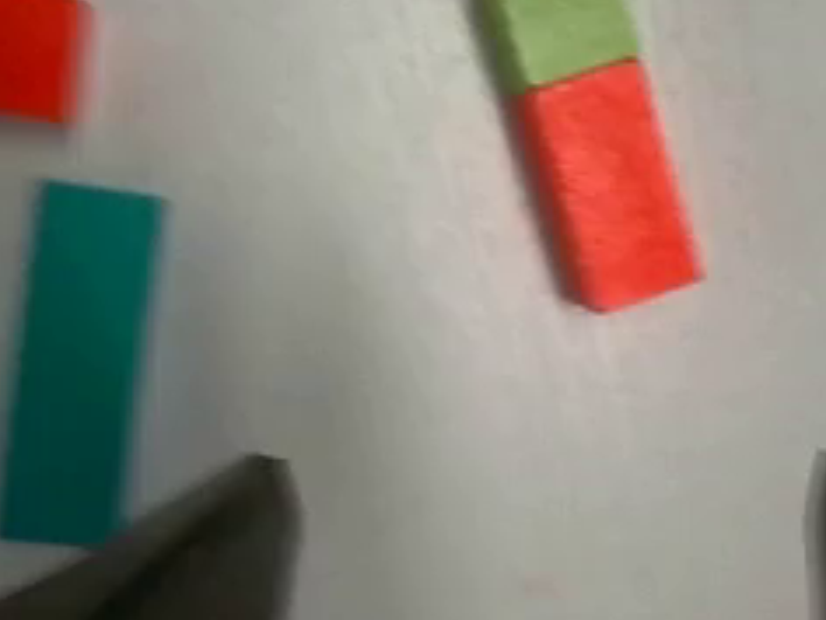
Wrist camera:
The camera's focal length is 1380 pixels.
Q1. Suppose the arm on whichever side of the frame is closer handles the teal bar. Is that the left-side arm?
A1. Yes.

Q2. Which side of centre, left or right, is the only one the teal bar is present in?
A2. Left.

